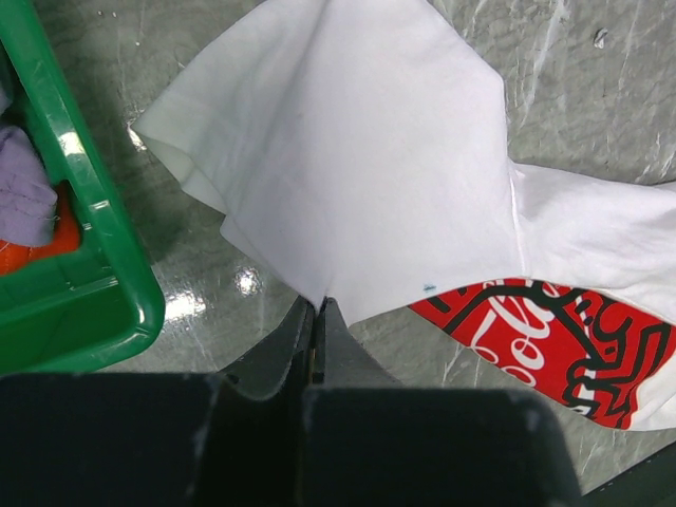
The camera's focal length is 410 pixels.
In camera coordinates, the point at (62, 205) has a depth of eighteen centimetres.
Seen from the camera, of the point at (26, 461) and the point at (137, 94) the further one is the point at (137, 94).
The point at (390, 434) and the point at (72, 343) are eighteen centimetres apart.
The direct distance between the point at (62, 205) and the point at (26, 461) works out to nineteen centimetres.
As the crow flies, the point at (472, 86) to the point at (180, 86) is thirteen centimetres.
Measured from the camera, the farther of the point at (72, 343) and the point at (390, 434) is the point at (72, 343).
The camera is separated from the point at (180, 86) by nineteen centimetres.
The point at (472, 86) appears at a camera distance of nineteen centimetres.
